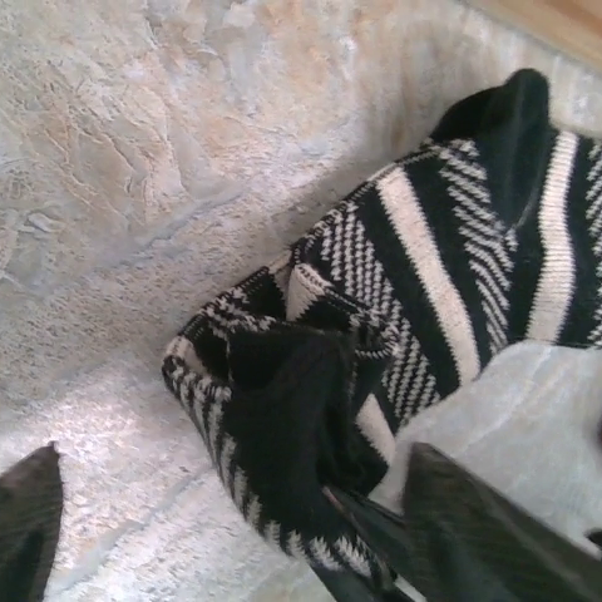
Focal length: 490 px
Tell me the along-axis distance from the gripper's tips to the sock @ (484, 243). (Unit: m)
0.07
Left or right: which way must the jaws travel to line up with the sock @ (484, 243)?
right
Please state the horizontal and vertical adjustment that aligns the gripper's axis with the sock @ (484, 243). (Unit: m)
right by 0.08 / up by 0.02
